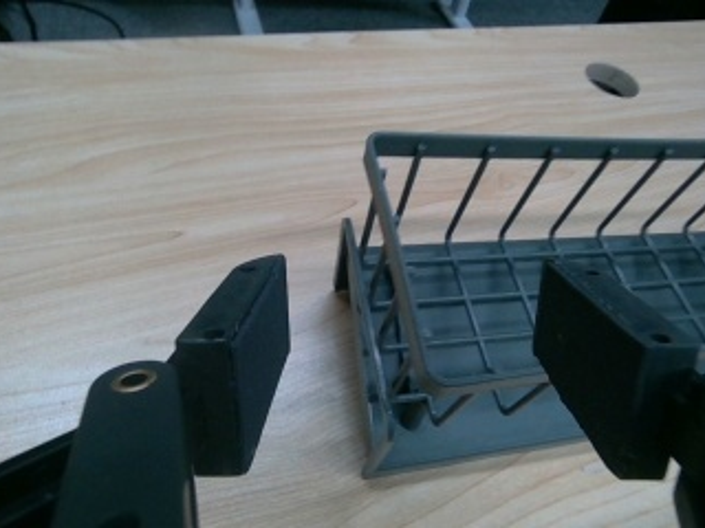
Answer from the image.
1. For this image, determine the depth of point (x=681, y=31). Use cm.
roughly 48.5cm
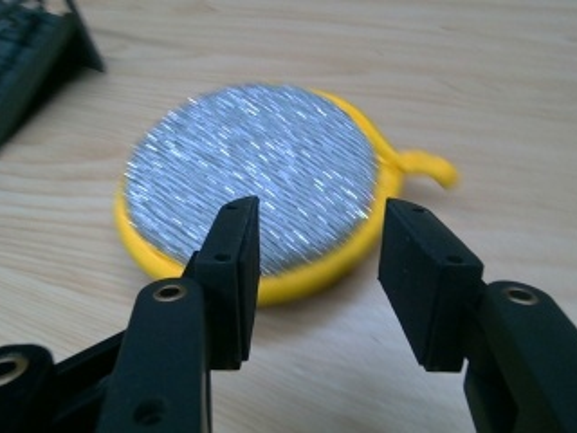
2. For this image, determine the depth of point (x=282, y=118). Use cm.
roughly 17.5cm
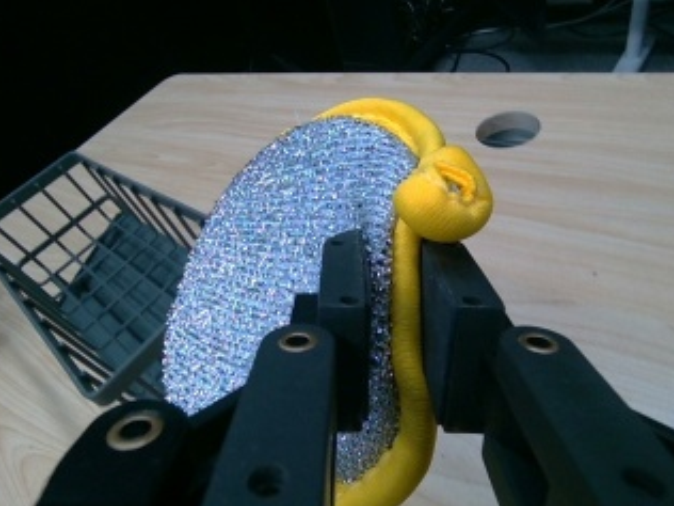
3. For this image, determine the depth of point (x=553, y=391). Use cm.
roughly 6.0cm
